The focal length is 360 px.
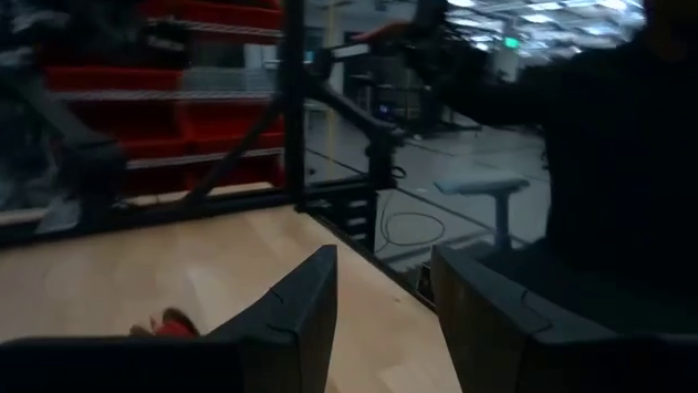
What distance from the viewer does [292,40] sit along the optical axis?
0.677 m

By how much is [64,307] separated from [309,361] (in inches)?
19.70

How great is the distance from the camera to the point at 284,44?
677mm

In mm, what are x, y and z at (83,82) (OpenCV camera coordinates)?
(-1233, -529, 1661)

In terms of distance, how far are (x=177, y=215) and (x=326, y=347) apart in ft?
2.231

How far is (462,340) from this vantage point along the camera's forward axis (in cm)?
8.2

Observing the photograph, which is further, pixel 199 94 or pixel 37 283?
pixel 199 94

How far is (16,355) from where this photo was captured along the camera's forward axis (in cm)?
3.5

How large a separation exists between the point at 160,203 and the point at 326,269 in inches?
28.75

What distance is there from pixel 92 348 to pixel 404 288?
48.9cm

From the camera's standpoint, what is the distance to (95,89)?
1.705 metres

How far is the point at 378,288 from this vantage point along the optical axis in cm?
49.9

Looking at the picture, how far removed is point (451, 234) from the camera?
2773 millimetres

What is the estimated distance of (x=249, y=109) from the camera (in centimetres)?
238.7

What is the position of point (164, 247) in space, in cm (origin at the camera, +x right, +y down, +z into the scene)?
(-30.2, 8.3, 58.5)

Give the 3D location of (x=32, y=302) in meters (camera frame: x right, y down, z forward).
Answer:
(-0.384, 0.129, 0.433)

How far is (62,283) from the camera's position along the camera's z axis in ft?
1.553

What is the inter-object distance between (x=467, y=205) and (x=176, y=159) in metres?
2.598

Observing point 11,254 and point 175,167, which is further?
point 175,167

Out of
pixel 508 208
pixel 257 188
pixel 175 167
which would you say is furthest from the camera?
pixel 175 167

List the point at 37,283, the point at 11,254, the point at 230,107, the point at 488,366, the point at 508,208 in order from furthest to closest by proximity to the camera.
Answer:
the point at 230,107 > the point at 508,208 > the point at 11,254 > the point at 37,283 > the point at 488,366

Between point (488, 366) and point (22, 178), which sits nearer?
point (488, 366)

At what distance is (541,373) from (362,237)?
883mm
